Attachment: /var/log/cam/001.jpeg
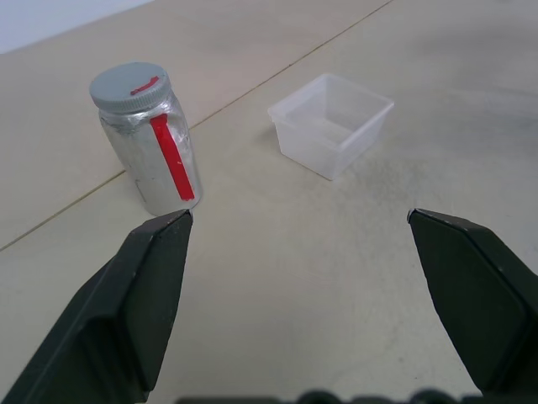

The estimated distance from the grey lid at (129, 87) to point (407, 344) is 23.0 centimeters.
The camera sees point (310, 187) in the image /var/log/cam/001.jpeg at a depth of 28.4 centimeters.
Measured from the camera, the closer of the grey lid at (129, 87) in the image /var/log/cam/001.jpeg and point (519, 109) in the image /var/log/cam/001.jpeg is the grey lid at (129, 87) in the image /var/log/cam/001.jpeg.
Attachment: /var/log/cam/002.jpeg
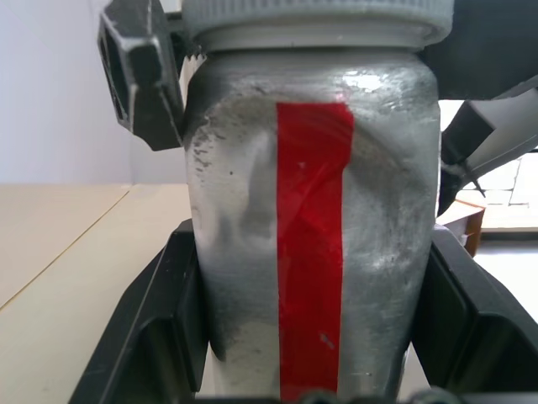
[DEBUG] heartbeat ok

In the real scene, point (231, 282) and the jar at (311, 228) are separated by 1.9 centimeters, point to point.
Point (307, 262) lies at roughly 5.8 centimeters from the camera.
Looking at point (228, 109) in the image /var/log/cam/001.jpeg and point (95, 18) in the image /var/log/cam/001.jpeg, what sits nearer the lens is point (228, 109) in the image /var/log/cam/001.jpeg.
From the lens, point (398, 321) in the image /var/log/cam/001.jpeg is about 20.5 centimeters away.
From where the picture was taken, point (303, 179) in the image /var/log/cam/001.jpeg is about 29.1 centimeters away.
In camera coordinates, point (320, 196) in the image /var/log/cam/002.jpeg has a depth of 5.6 centimeters.
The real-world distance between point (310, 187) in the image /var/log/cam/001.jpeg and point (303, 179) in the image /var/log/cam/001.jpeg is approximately 1.1 centimeters.
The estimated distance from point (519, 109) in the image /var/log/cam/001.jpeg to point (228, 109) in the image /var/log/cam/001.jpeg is 31.1 centimeters.
